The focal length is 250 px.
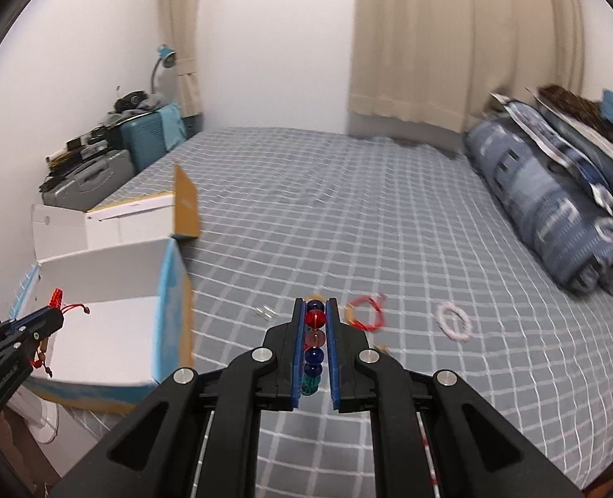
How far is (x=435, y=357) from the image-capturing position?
1.027 feet

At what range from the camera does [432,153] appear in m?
0.973

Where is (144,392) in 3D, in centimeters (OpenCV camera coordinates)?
(-16.6, 14.6, 18.6)

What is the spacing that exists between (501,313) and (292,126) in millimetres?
1187

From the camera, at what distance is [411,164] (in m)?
0.909

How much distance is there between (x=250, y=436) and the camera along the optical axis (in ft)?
0.147

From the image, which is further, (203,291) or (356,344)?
(203,291)

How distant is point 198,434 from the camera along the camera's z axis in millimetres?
52

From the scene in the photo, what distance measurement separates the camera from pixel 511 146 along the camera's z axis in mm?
612

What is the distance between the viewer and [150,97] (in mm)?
923

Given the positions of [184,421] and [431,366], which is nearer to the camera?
[184,421]

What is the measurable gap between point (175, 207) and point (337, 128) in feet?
3.265

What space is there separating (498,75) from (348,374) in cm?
124.1

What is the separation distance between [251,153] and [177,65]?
70.9 cm

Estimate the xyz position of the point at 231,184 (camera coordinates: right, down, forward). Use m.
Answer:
(-0.253, -0.215, 0.800)

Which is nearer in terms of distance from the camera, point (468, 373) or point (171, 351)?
point (171, 351)

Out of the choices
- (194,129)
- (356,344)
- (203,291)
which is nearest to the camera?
(356,344)

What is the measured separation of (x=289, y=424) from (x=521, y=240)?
79.6 cm

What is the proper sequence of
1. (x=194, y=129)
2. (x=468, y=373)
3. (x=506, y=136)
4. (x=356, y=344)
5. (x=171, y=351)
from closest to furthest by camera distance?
(x=356, y=344), (x=171, y=351), (x=468, y=373), (x=506, y=136), (x=194, y=129)

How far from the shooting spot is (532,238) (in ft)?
1.662

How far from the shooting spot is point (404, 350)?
327 millimetres

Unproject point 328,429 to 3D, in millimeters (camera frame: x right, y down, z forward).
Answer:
(24, 216, 242)

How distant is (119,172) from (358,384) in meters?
1.206
